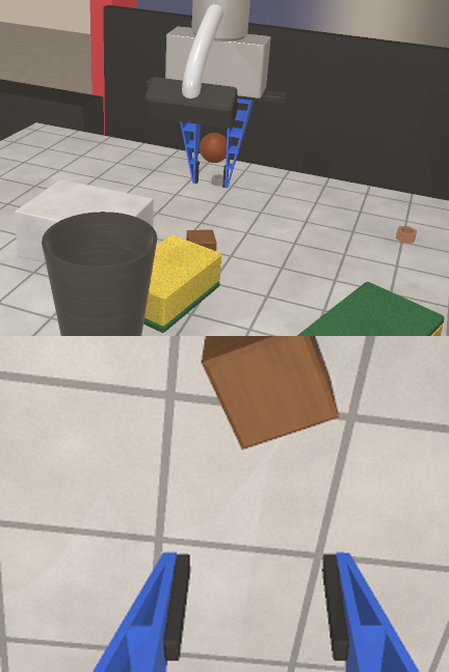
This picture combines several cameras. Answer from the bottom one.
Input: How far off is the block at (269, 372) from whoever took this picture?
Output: Looks like 16.0 cm.
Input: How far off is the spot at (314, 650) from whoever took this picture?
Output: Looks like 25.2 cm.
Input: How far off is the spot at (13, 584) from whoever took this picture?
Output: Looks like 23.8 cm.
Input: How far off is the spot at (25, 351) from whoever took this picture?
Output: Looks like 18.8 cm.
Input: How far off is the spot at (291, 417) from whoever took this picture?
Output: Looks like 16.7 cm.
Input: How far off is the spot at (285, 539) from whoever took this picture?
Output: Looks like 22.3 cm.
